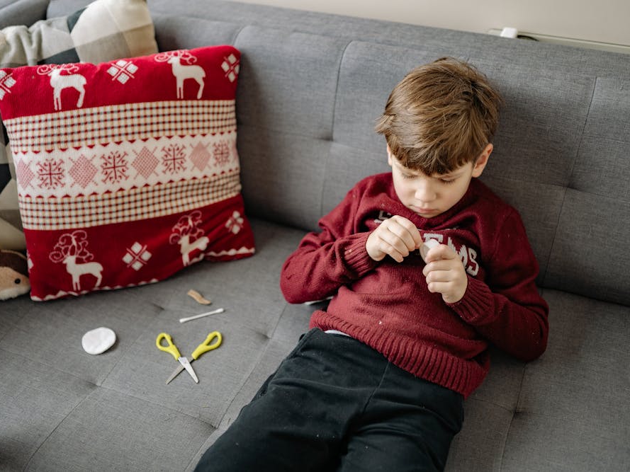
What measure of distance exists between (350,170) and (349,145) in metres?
0.06

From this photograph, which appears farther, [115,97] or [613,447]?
[115,97]

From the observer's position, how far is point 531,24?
4.87 feet

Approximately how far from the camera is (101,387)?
119 centimetres

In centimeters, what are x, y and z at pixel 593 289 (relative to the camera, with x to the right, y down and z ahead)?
(65, 12, 132)

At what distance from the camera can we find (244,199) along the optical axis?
1.63m

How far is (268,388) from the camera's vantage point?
1.09m

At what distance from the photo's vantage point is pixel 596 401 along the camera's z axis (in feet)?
3.67

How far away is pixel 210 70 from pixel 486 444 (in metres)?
1.04

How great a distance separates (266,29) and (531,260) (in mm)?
866

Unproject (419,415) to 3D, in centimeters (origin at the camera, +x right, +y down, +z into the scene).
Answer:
(19, 32, 102)

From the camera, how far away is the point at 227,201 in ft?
4.95

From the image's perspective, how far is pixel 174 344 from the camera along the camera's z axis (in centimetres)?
128

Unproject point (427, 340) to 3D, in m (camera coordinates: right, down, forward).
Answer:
(0.22, 0.20, 1.09)

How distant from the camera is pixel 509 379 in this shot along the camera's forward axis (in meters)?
1.18

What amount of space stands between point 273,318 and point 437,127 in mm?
595

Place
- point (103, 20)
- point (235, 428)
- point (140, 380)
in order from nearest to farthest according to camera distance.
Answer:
point (235, 428)
point (140, 380)
point (103, 20)

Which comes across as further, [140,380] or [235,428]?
[140,380]

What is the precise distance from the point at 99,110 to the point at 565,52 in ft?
3.50

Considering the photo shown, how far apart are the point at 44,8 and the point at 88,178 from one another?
2.33ft

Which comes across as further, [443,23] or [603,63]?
[443,23]

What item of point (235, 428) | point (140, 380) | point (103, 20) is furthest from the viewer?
point (103, 20)

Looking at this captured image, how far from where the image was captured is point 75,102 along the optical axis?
51.1 inches
